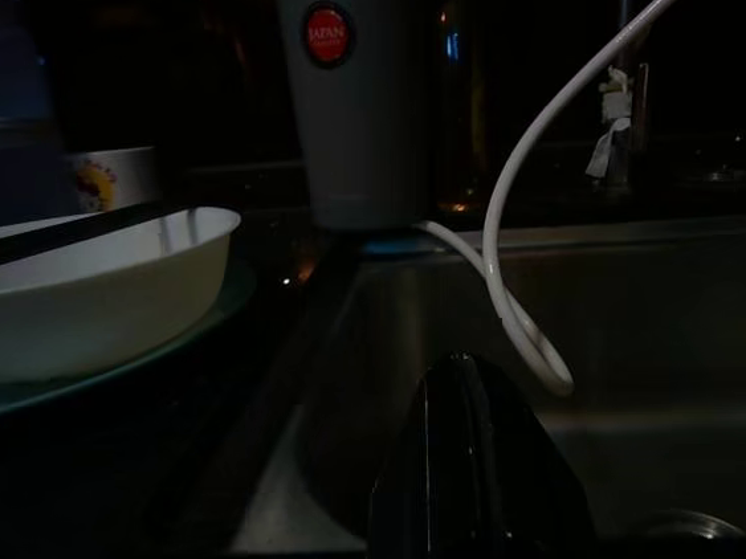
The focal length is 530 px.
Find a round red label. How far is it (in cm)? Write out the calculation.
Pixel: (327, 32)
Endpoints: (306, 35), (350, 35)
Span in pixels = 350 - 306 = 44 px
Actual span ≈ 3.5 cm
Distance from the camera = focal length · actual span / span in pixels = 530 · 3.5 / 44 = 42.2 cm
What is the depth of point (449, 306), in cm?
48.4
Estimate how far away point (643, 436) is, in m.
0.489
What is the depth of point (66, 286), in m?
0.181
